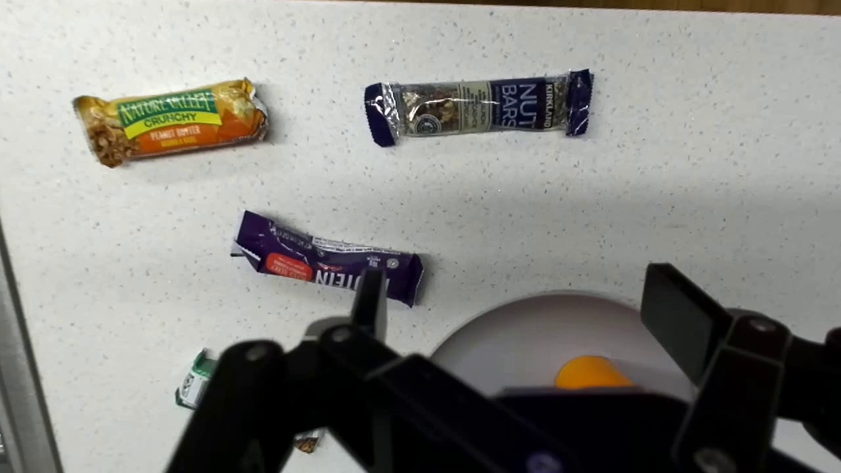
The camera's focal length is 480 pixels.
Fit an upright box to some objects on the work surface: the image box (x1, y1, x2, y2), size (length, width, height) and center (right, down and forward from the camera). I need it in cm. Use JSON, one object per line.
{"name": "Kirkland nut bar", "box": [73, 79, 268, 168], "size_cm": [12.7, 4.8, 2.7], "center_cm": [-17.3, -8.4, 34.3]}
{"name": "Kirkland nut bar", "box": [365, 70, 593, 147], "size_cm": [16.0, 4.3, 1.9], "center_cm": [4.1, -9.3, 34.8]}
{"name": "Kirkland nut bar", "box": [231, 211, 423, 307], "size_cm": [14.3, 4.2, 3.1], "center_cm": [-7.0, 1.7, 37.6]}

